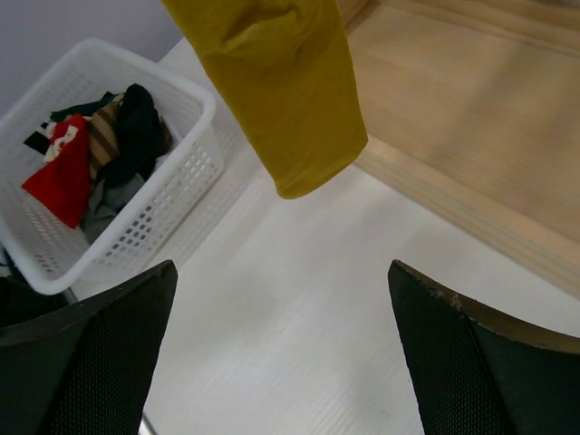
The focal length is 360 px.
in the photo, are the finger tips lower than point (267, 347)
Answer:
no
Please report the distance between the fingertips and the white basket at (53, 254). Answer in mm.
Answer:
366 mm
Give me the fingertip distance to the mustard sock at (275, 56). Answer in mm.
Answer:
104 mm
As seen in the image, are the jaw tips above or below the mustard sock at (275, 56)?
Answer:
below
